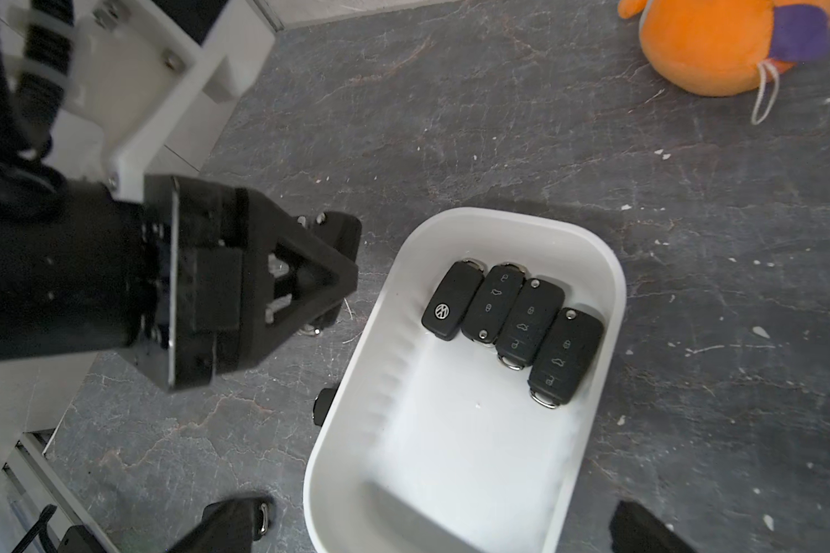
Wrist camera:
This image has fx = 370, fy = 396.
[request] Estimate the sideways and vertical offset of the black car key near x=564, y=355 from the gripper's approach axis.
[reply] Right 0.089 m, down 0.059 m.
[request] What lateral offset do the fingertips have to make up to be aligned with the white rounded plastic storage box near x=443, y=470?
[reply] Right 0.004 m.
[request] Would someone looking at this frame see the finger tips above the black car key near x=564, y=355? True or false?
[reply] False.
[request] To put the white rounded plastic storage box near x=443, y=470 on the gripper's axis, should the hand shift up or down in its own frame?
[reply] Down.
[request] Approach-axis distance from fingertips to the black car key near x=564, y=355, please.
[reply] 0.157 m.
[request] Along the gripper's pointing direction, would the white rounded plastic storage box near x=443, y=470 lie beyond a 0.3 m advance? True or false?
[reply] False.
